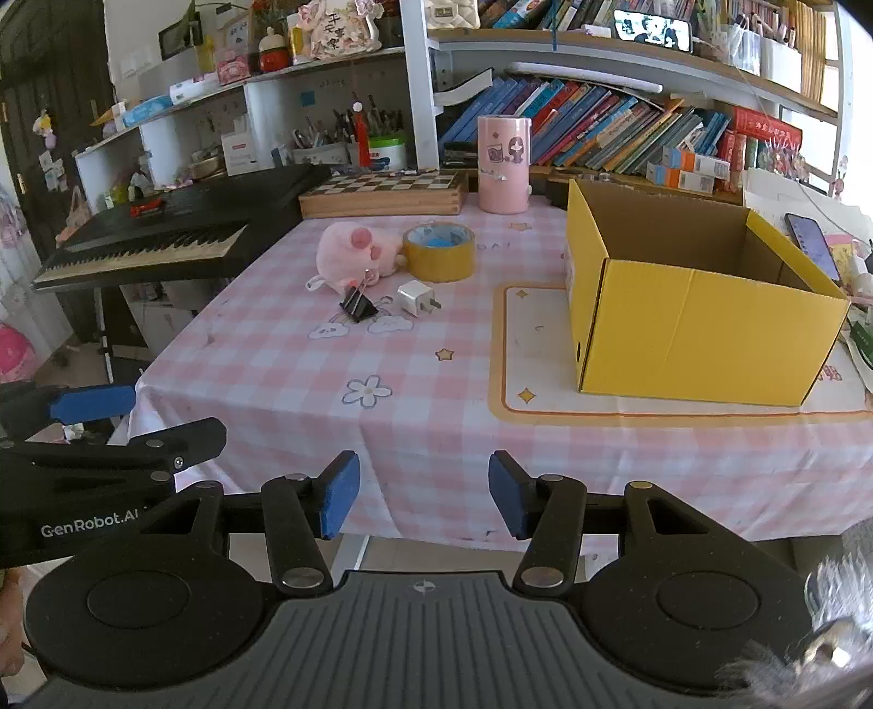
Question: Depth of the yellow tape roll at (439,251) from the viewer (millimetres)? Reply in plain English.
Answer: The distance from the camera to the yellow tape roll at (439,251) is 440 mm.

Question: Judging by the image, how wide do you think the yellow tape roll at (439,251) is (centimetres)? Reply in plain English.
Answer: Measured across, the yellow tape roll at (439,251) comes to 8.4 cm.

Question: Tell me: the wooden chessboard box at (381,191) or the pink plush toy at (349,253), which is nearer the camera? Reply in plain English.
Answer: Comparing how far the wooden chessboard box at (381,191) and the pink plush toy at (349,253) are from the camera, the nearer is the pink plush toy.

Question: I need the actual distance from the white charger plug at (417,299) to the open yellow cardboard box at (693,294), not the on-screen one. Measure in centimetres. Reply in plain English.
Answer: The distance separating the white charger plug at (417,299) and the open yellow cardboard box at (693,294) is roughly 25.2 cm.

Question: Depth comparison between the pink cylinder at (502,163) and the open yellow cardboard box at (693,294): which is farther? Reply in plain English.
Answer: Out of the pink cylinder at (502,163) and the open yellow cardboard box at (693,294), the one further from the camera is the pink cylinder.

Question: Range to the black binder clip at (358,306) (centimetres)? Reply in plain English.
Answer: Relative to the camera, the black binder clip at (358,306) sits at a depth of 41.3 cm.

